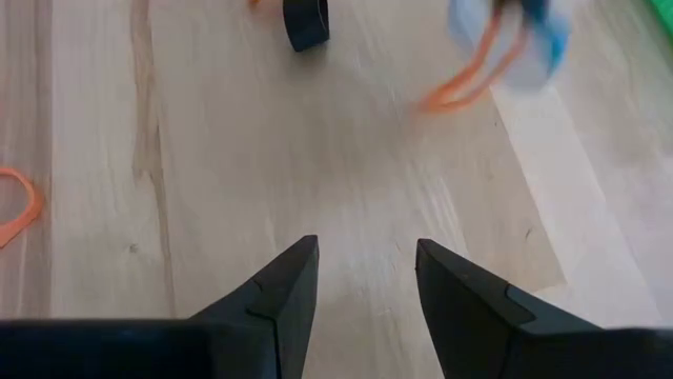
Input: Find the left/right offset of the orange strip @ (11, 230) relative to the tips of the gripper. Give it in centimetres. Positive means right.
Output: -15.1
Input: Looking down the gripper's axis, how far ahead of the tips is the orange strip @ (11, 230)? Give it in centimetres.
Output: 3.3
